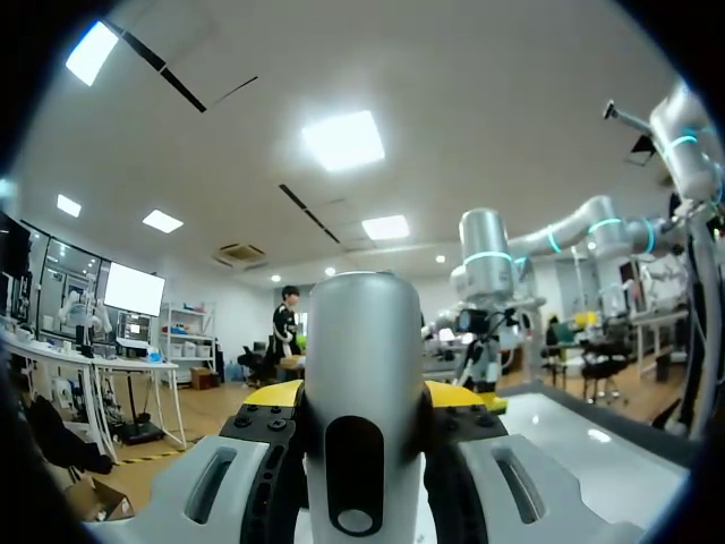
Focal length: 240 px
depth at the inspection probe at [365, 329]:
83 mm
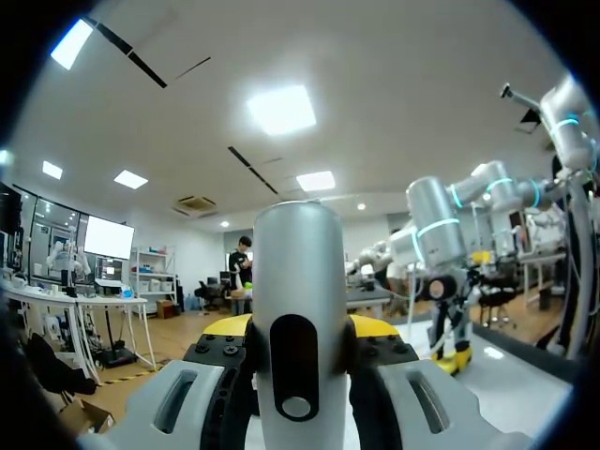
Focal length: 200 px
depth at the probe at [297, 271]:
86 mm
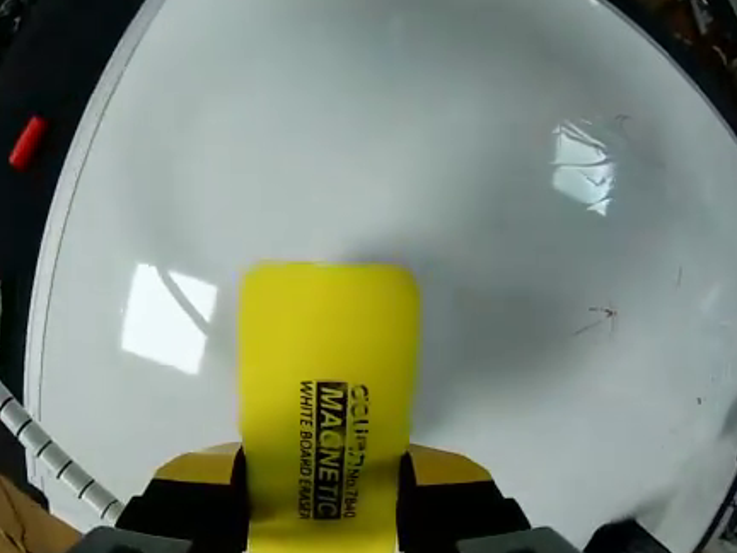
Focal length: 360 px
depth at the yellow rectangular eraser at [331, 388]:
85 mm
